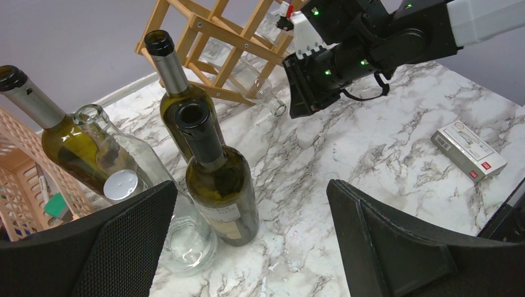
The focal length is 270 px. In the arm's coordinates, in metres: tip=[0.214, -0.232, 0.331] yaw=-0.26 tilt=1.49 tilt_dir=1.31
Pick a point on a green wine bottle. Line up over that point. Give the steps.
Green wine bottle: pixel (68, 145)
Where the gripper would land: (268, 284)
Gap right in the image ≈ -0.237 m
Gap up in the image ≈ 0.126 m
Image right, in the arm's axes = (cos(yaw), sin(yaw)) = (cos(-0.26), sin(-0.26)) = (0.966, -0.257)
Image up, in the arm's axes = (-sin(yaw), cos(yaw)) = (0.257, 0.966)
Move = gap right × image right + gap up × image up = -0.237 × (0.966, -0.257) + 0.126 × (0.257, 0.966) = (-0.197, 0.183) m
Goal = tip + move = (0.214, -0.232) + (-0.197, 0.183) = (0.017, -0.049) m
Distance to move = √((-0.197)² + 0.183²) = 0.269 m
Lined up before the move (within 0.02 m)? 0.269 ≥ 0.02, so no
